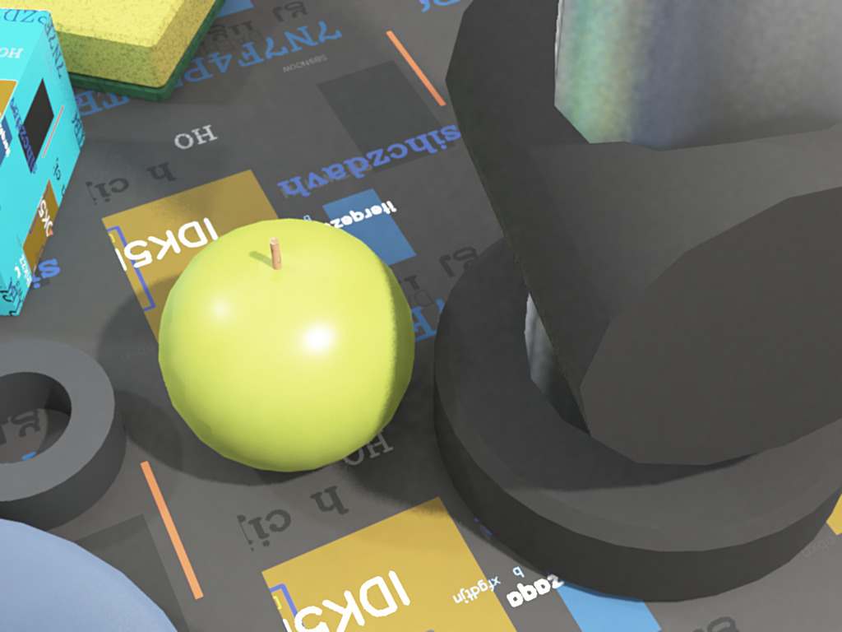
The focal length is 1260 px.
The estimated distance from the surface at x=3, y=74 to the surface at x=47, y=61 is 25 millimeters.
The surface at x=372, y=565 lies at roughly 352 millimeters from the camera.
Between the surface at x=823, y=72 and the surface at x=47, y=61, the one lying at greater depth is the surface at x=47, y=61.
